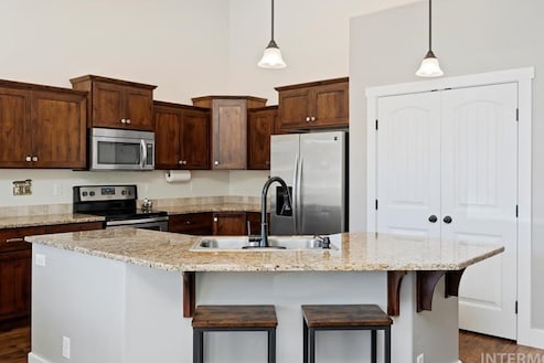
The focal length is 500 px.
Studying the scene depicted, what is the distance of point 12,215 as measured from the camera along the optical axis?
4781mm

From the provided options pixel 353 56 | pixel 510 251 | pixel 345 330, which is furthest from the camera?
pixel 353 56

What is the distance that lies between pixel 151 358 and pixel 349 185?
281 centimetres

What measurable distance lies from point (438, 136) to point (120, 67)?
3587 mm

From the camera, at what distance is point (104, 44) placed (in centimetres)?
557

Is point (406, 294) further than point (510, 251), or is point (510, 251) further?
point (510, 251)

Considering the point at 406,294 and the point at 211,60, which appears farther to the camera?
the point at 211,60

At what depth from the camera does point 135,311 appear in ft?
8.30

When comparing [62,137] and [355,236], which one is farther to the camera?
[62,137]

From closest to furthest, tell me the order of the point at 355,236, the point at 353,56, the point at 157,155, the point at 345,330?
1. the point at 345,330
2. the point at 355,236
3. the point at 353,56
4. the point at 157,155

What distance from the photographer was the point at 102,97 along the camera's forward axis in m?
5.07

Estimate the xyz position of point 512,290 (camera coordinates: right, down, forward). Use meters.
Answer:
(1.85, 0.84, 3.89)

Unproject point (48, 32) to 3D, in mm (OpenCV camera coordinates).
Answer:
(-2288, -1521, 5090)

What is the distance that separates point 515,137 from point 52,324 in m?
3.52

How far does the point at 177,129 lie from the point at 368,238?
3.46 metres

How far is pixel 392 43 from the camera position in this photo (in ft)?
14.7

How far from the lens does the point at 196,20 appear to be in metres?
6.51

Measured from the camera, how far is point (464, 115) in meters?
4.09

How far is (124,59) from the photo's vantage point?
5763mm

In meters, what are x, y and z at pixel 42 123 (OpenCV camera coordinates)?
(-2.16, -0.55, 4.69)

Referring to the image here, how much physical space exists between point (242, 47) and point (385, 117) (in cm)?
288

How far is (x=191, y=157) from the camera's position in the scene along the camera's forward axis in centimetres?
610

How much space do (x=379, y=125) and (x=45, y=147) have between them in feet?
10.3
